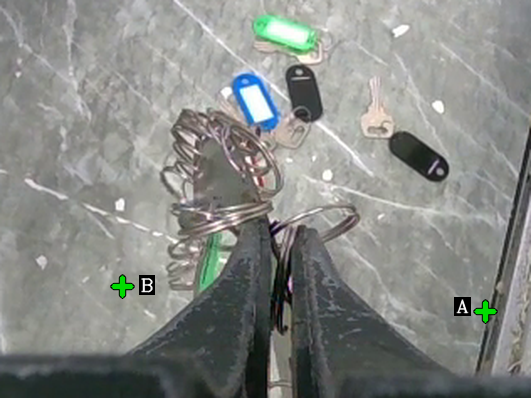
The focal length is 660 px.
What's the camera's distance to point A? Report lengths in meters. approximately 0.441 m
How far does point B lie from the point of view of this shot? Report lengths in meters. approximately 0.419 m
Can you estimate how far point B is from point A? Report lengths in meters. approximately 0.239 m
